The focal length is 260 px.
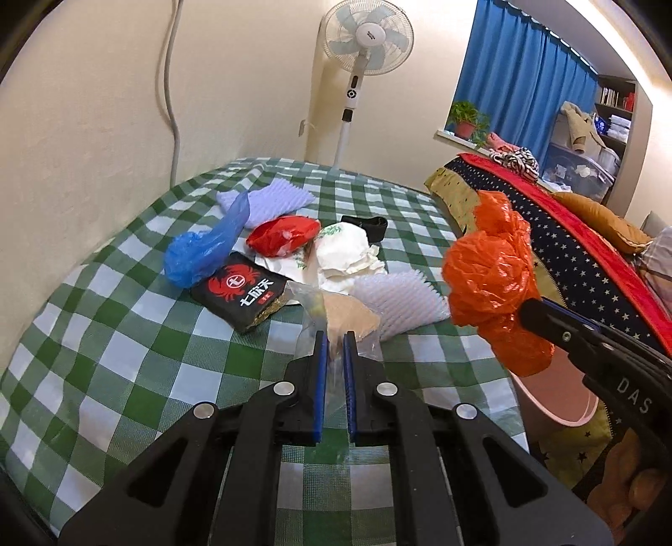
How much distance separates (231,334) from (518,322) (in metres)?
0.201

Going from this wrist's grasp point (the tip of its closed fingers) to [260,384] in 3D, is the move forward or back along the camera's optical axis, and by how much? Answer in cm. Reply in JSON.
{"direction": "forward", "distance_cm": 3.2}

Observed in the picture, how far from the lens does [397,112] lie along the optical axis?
4.175 feet

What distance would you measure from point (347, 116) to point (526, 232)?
4.172 ft

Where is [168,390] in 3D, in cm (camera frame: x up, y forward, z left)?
(-7.8, 13.4, 11.2)

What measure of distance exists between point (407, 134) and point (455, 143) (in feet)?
1.078

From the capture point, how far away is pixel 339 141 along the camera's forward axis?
123.2cm

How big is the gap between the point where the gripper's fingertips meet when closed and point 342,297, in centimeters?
2.8

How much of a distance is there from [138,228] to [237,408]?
0.870 feet

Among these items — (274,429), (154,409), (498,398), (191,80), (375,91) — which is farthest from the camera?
(375,91)

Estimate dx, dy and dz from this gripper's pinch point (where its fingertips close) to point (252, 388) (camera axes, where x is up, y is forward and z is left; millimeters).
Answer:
(-44, 28, 57)

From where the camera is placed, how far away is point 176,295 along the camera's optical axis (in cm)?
19.9

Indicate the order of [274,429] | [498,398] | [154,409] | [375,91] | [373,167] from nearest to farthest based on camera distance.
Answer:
[274,429] < [154,409] < [498,398] < [375,91] < [373,167]

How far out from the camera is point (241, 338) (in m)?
0.188

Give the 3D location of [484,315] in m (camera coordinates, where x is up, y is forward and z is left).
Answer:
(-0.023, 0.127, -0.084)

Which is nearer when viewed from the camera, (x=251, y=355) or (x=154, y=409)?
(x=154, y=409)

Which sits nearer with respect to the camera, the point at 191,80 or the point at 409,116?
the point at 191,80

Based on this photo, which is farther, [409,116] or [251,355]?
[409,116]

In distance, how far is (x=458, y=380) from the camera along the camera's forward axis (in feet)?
0.625

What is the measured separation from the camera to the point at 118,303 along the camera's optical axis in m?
0.160

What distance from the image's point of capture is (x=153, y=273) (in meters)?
0.207

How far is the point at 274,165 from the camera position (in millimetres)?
526

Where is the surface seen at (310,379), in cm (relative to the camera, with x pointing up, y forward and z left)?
(-3.8, 8.7, 0.9)

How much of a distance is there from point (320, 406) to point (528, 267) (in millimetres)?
143

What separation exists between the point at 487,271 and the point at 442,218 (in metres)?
0.381

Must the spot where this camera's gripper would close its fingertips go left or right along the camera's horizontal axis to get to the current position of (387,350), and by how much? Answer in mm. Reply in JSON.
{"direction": "right", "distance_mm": 44}

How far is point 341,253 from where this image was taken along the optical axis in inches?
10.01
